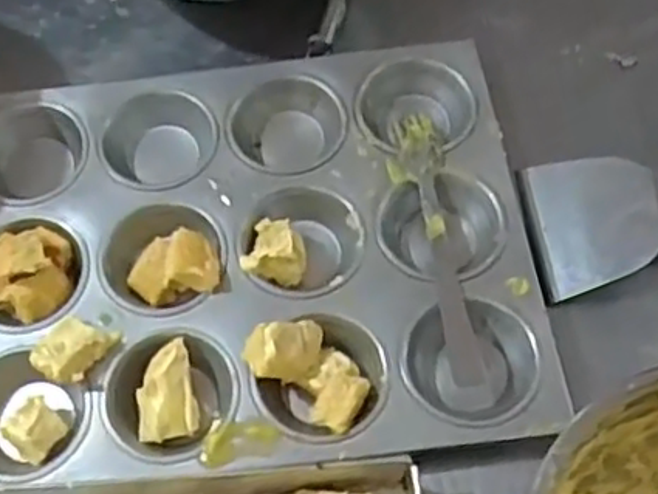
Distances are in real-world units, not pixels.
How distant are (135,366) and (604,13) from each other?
1.330 feet

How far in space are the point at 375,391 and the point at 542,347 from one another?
3.64 inches

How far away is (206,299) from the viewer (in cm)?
50.4

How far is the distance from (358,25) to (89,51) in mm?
200

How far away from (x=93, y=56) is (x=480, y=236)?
0.961ft

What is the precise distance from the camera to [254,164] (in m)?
0.547

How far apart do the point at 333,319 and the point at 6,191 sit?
22.7cm

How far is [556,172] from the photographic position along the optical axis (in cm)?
56.3

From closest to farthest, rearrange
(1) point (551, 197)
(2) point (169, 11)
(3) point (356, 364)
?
(3) point (356, 364), (1) point (551, 197), (2) point (169, 11)

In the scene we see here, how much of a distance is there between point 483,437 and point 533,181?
0.179m

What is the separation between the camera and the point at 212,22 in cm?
62.0

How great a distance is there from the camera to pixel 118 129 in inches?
21.94

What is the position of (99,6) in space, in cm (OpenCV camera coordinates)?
(-16.4, -17.2, 63.5)

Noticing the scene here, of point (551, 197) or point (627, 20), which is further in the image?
point (627, 20)

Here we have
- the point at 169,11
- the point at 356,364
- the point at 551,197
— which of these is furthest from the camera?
the point at 169,11

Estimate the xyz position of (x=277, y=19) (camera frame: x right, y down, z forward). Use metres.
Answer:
(-0.036, -0.161, 0.632)

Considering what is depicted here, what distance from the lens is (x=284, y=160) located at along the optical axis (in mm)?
577

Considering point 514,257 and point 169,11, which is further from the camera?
point 169,11

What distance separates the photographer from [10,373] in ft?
1.632

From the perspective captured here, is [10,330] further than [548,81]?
No

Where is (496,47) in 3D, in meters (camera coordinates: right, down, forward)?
(0.119, -0.142, 0.646)

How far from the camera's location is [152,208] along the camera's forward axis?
1.716ft

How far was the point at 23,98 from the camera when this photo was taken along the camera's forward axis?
1.848 ft
